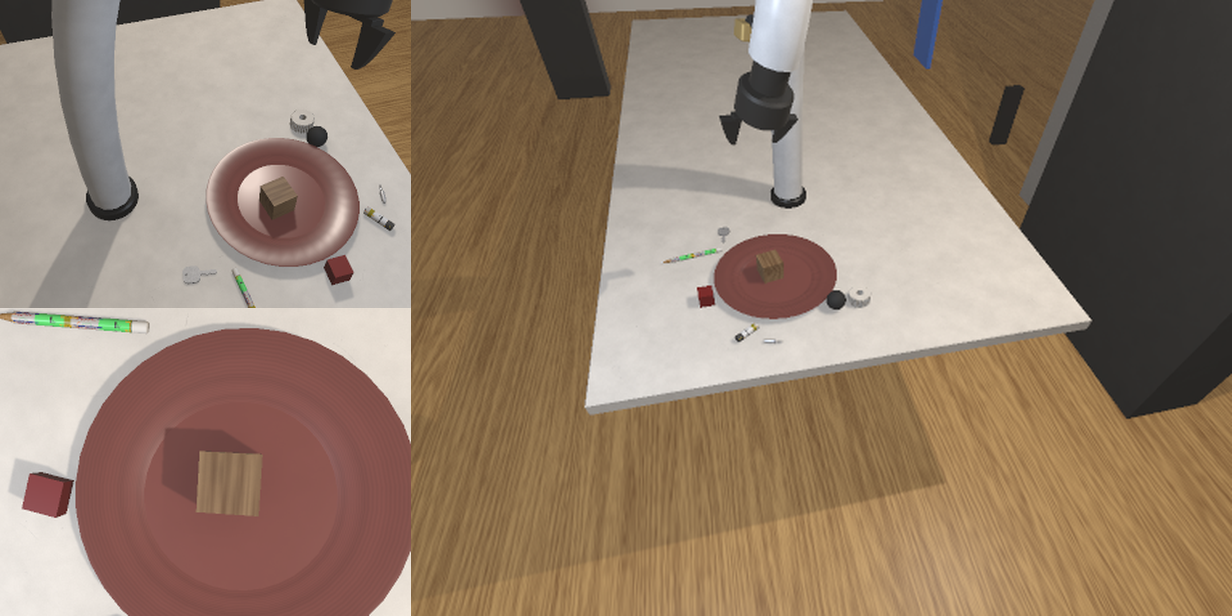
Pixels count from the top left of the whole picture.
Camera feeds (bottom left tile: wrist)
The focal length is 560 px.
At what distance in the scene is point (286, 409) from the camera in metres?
0.449

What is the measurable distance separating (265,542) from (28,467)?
0.205 m

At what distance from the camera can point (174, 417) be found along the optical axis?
452mm

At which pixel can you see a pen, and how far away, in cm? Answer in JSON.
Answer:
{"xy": [76, 321], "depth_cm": 45.0}

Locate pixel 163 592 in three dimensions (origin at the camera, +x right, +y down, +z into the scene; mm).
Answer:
(-34, 105, 450)

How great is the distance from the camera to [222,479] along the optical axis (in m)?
0.408

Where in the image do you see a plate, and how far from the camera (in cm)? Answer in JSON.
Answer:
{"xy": [309, 507], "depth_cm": 45.0}

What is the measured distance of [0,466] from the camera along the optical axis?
46.5 cm

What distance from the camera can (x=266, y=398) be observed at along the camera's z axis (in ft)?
1.471

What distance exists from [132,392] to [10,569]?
0.612 feet

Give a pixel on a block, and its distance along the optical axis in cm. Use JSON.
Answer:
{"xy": [229, 483], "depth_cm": 40.8}

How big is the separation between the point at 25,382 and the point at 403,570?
1.105 ft

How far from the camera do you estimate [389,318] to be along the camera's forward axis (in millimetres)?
449

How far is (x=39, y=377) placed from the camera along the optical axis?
1.515ft

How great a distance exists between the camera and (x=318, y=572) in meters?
0.448

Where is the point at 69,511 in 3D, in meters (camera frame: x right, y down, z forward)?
(-0.114, 0.042, 0.463)
